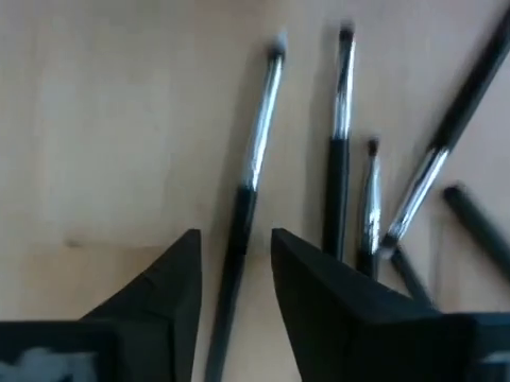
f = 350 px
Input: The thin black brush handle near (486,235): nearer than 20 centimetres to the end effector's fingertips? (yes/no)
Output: Yes.
